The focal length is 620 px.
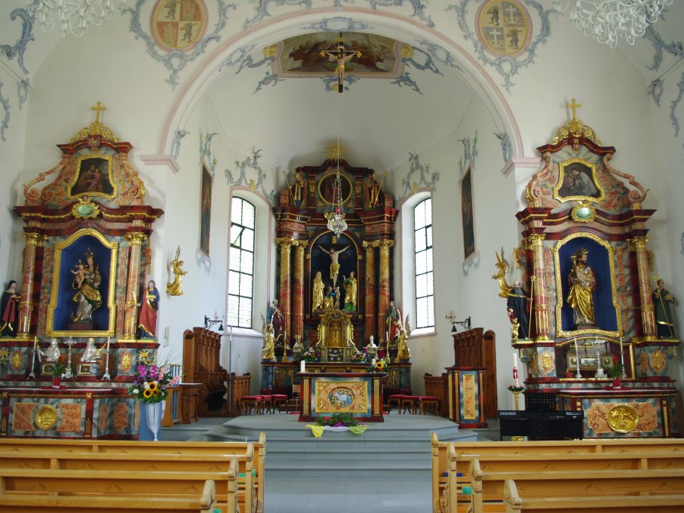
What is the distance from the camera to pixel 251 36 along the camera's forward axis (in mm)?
13787

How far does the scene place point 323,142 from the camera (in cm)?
2185

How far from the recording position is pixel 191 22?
45.3ft

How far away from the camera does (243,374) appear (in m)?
18.7

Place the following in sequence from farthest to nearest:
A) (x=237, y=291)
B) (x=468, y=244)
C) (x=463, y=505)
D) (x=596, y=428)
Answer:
(x=237, y=291)
(x=468, y=244)
(x=596, y=428)
(x=463, y=505)

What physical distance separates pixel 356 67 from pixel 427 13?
15.0 ft

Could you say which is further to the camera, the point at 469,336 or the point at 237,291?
the point at 237,291

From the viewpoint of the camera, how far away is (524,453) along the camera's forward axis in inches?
260

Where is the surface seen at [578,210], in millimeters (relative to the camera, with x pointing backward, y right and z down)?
(-13062, 4990, -977)

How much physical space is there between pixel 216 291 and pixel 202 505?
48.0 ft

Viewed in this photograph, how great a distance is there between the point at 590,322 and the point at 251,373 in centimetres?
1078

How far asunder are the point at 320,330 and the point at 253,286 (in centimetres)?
276

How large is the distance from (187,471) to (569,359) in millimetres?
9176

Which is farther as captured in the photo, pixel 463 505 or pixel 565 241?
pixel 565 241

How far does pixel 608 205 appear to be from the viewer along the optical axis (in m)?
13.4

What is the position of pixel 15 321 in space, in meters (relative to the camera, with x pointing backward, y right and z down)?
(-12.29, -6.53, 1.30)

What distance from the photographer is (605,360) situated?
1258cm

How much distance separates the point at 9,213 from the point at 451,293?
453 inches

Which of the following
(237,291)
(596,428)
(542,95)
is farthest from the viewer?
(237,291)

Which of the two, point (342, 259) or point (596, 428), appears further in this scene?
point (342, 259)

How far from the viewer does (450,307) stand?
17873mm

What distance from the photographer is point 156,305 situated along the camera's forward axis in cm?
1257

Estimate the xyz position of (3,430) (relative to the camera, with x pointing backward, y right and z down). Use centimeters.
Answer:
(-1129, -622, 319)
